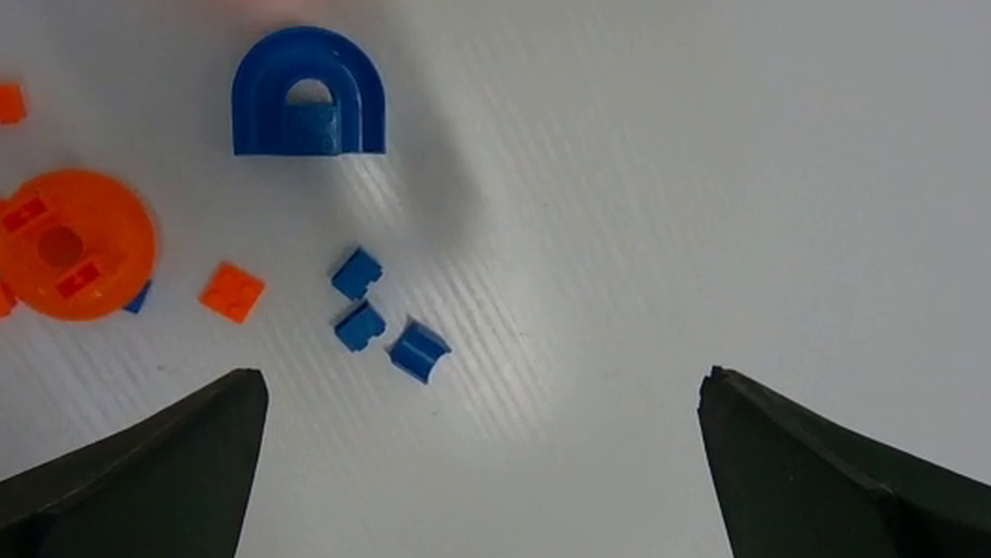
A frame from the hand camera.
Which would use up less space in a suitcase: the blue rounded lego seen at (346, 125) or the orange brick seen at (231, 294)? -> the orange brick
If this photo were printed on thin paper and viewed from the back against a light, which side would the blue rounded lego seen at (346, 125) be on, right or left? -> right
